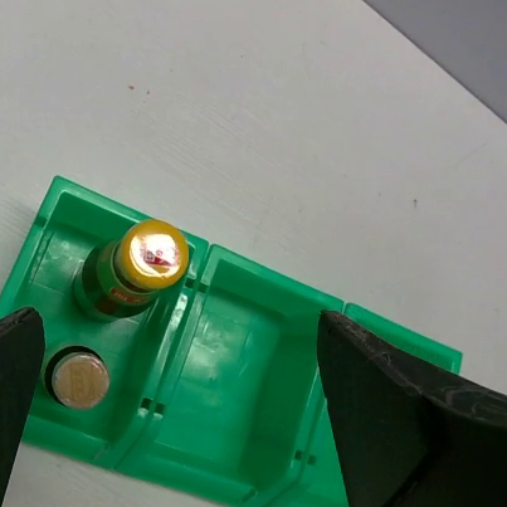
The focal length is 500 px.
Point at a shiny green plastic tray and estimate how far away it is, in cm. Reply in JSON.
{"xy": [211, 412], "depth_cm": 42.3}
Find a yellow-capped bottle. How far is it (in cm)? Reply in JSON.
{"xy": [125, 273], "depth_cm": 23.5}
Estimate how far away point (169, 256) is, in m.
0.235
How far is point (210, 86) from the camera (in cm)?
47.4
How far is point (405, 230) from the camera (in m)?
0.517
